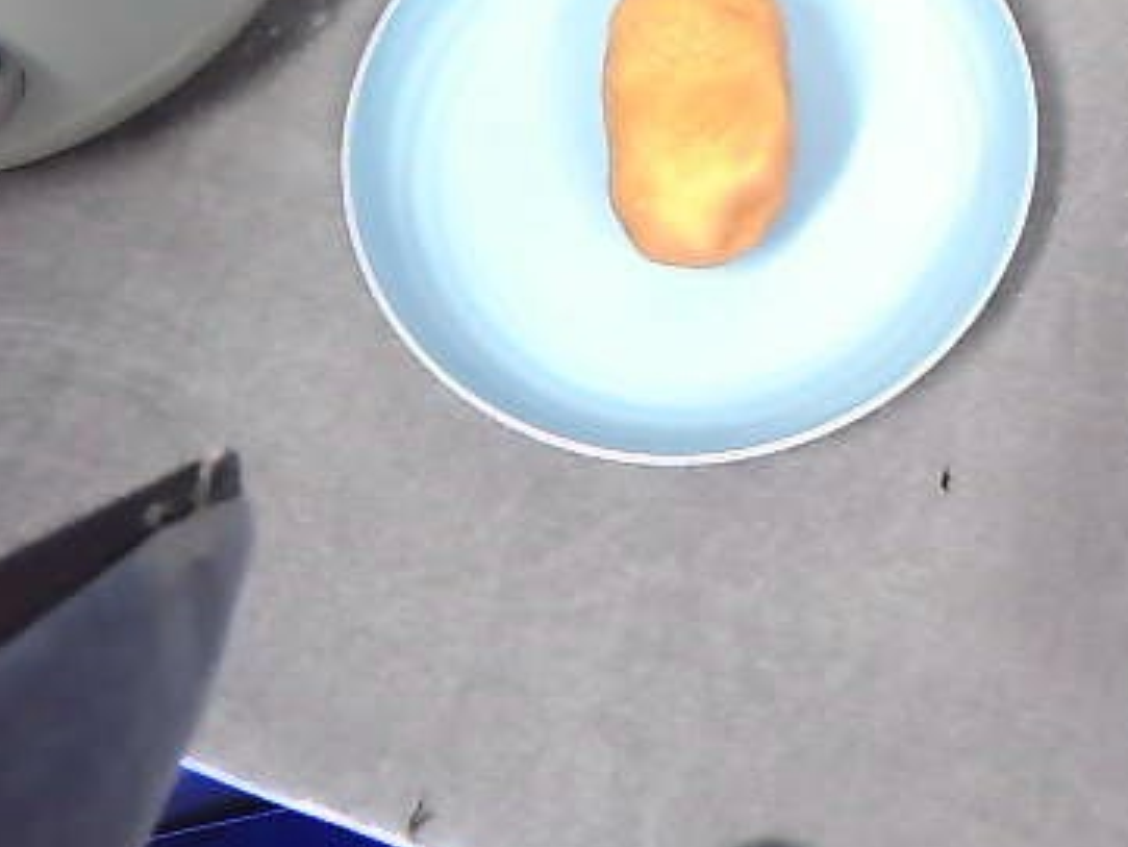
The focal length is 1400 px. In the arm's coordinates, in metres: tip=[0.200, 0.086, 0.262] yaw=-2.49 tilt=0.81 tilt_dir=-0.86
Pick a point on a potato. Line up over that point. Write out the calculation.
Potato: pixel (698, 107)
Spot straight below the gripper: (793, 736)
Gap right in the picture ≈ -0.024 m
Gap up in the picture ≈ 0.149 m
Picture right, in the arm's axes = (cos(yaw), sin(yaw)) = (cos(-2.49), sin(-2.49)) = (-0.795, -0.606)
Picture up, in the arm's axes = (-sin(yaw), cos(yaw)) = (0.606, -0.795)
Move = gap right * picture right + gap up * picture up = -0.024 * (-0.795, -0.606) + 0.149 * (0.606, -0.795) = (0.109, -0.104) m
Target = tip + move = (0.200, 0.086) + (0.109, -0.104) = (0.309, -0.018) m
Length of the move = sqrt(0.109^2 + (-0.104)^2) = 0.151 m
Lined up before moving (within 0.02 m)? 0.151 >= 0.02, so no
